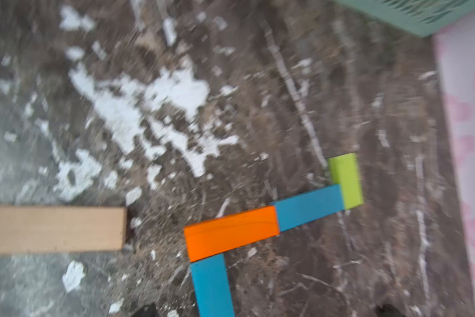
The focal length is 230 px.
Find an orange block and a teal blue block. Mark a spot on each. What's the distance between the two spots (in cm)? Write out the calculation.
Orange block: pixel (218, 235), depth ~ 20.6 cm
Teal blue block: pixel (209, 275), depth ~ 20.1 cm
Difference across the image ~ 3.2 cm
Depth difference = 20.6 - 20.1 = 0.5 cm
Distance = sqrt(difference across the image**2 + depth difference**2) = sqrt(3.2**2 + 0.5**2) = 3.2 cm
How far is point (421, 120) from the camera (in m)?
0.363
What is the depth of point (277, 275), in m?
0.247
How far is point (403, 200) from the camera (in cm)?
33.9
